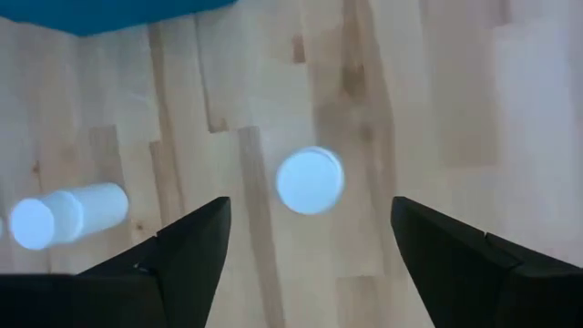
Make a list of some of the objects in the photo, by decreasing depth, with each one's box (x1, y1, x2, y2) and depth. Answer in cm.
white bottle: [9, 183, 128, 250]; 20.5 cm
white bottle: [276, 147, 344, 215]; 16.6 cm

